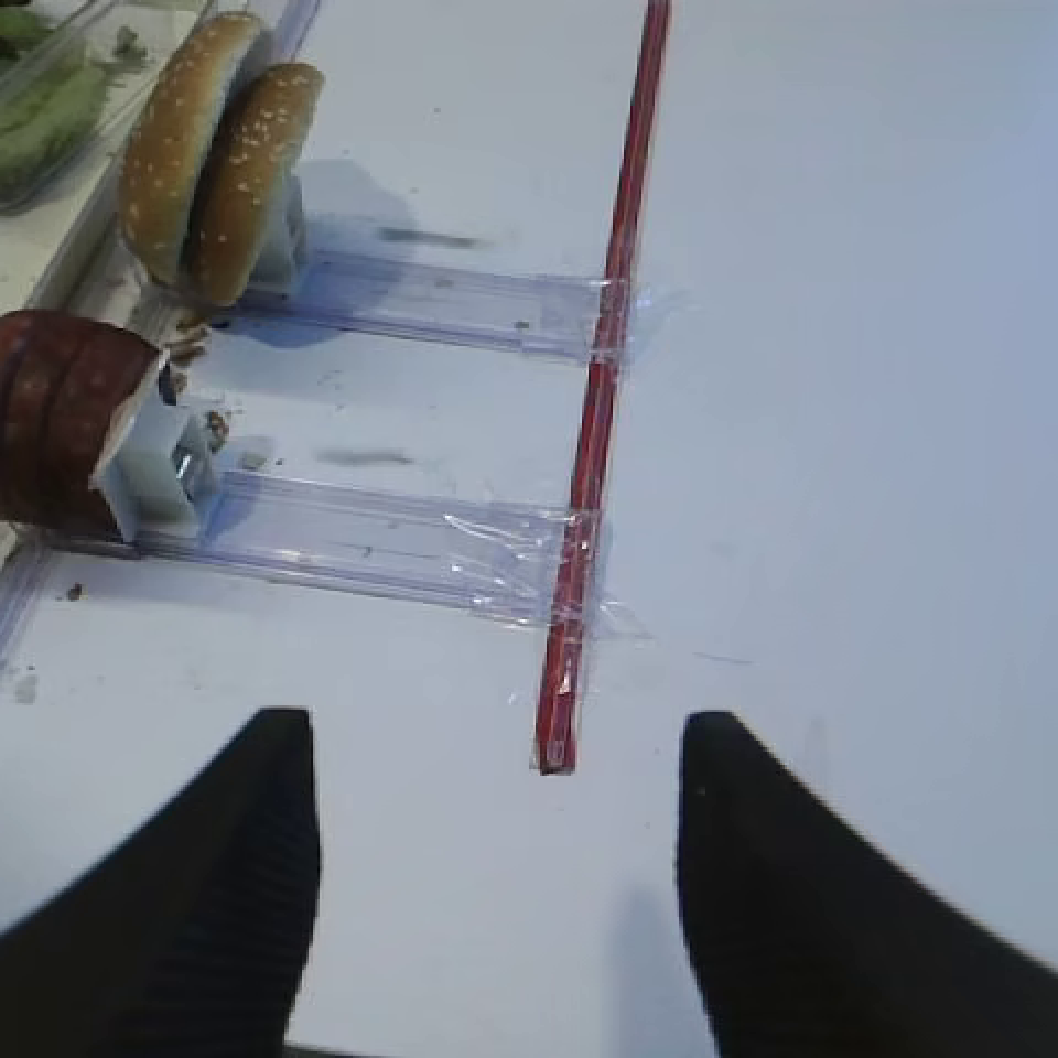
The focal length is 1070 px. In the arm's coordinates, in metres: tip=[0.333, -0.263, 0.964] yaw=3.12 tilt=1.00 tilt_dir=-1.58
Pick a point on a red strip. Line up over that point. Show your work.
Red strip: pixel (605, 375)
Going straight down, the gripper lands at: (506, 1048)
Gap right in the image ≈ 0.035 m
Gap up in the image ≈ 0.216 m
Image right, in the arm's axes = (cos(yaw), sin(yaw)) = (cos(3.12), sin(3.12)) = (-1.000, 0.022)
Image up, in the arm's axes = (-sin(yaw), cos(yaw)) = (-0.022, -1.000)
Move = gap right · image right + gap up · image up = 0.035 · (-1.000, 0.022) + 0.216 · (-0.022, -1.000) = (-0.040, -0.215) m
New position = tip + move = (0.333, -0.263) + (-0.040, -0.215) = (0.293, -0.478) m
Distance to move = √((-0.040)² + (-0.215)²) = 0.219 m
Lined up already (within 0.02 m)? 0.219 ≥ 0.02, so no
